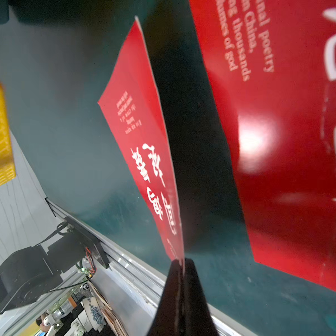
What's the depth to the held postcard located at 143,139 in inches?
4.7
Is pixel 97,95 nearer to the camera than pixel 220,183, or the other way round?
pixel 220,183
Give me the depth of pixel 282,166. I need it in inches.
3.0
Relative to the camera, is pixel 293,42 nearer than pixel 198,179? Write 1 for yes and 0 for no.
1
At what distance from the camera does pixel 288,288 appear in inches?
3.9
